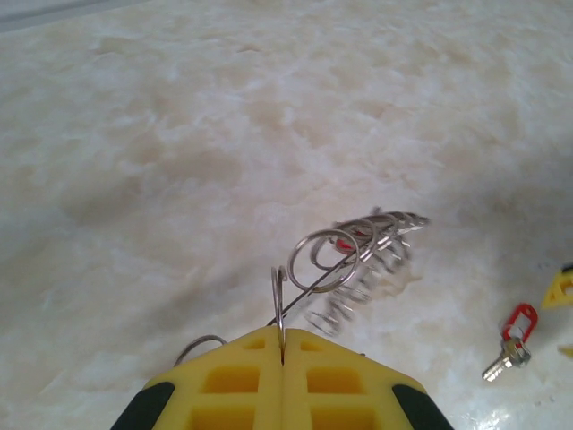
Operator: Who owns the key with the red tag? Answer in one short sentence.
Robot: I can't tell from the photo who owns it.
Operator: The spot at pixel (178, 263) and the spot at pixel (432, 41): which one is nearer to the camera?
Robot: The spot at pixel (178, 263) is nearer the lens.
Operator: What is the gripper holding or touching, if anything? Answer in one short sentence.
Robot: It has a thin, curved piece of silver metal wire between its fingertips.
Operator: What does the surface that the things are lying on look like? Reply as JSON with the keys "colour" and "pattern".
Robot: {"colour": "cream", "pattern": "marbled"}
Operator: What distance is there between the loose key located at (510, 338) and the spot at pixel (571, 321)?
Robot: Estimated: 74 millimeters.
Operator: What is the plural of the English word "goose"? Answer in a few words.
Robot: The plural is "geese".
